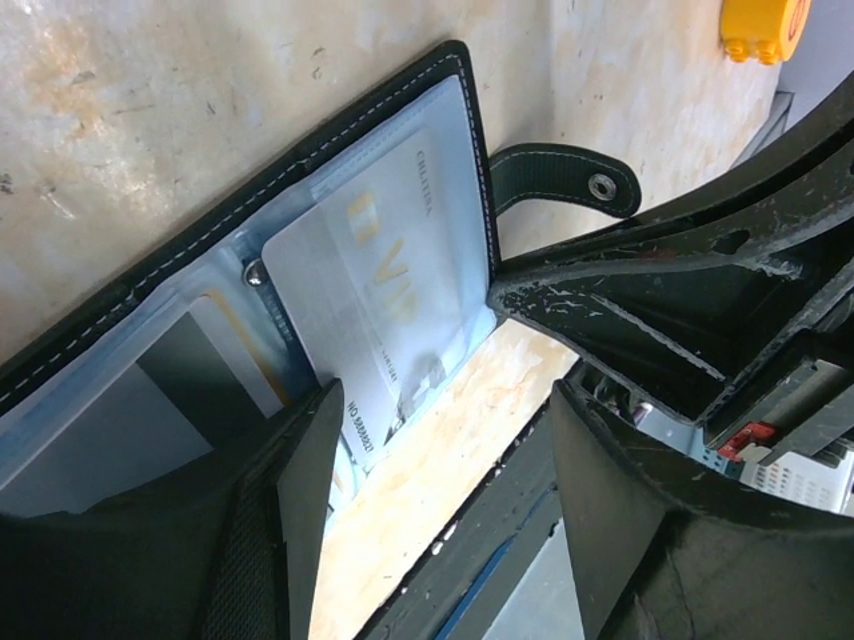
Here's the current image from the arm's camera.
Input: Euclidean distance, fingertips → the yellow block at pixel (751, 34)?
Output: 29.1 cm
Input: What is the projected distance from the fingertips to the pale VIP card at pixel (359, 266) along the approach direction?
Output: 2.0 cm
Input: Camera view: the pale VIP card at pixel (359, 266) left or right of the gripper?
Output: left
